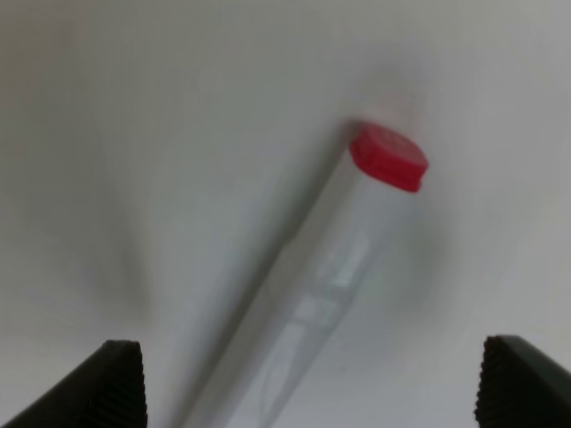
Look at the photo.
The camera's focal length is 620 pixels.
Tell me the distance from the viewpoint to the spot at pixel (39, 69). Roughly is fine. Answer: 0.12 metres
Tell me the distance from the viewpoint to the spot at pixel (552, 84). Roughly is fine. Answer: 0.13 metres
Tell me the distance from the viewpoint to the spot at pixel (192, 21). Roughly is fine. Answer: 0.11 metres
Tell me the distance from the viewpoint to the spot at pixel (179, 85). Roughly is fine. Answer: 0.12 metres
